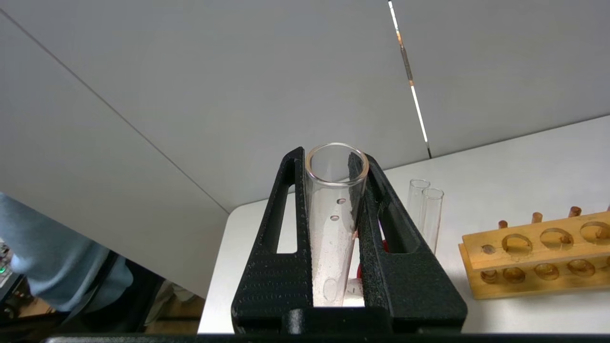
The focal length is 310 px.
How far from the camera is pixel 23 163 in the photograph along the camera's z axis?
59.2cm

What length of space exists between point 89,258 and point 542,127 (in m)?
1.132

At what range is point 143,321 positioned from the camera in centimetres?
102.6

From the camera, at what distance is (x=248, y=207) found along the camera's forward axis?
2.019 feet

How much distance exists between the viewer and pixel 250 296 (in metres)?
0.071

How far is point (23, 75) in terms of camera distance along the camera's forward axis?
17.22 inches

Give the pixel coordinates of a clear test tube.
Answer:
[334,224]

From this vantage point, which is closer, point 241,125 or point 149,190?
point 241,125

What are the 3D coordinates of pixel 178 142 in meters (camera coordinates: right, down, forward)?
(-0.206, -0.045, 0.512)

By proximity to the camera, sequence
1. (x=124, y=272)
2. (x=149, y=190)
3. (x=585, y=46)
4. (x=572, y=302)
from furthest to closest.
(x=124, y=272), (x=149, y=190), (x=585, y=46), (x=572, y=302)

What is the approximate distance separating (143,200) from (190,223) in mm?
114

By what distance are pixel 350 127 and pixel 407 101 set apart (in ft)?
0.289

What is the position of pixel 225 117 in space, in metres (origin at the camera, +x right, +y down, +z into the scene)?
(-0.115, -0.077, 0.464)

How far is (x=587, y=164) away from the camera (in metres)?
0.372

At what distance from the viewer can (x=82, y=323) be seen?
2.990 ft

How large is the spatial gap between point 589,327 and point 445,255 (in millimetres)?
136

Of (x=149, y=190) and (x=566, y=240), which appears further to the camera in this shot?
(x=149, y=190)

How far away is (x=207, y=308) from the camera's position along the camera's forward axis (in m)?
0.505
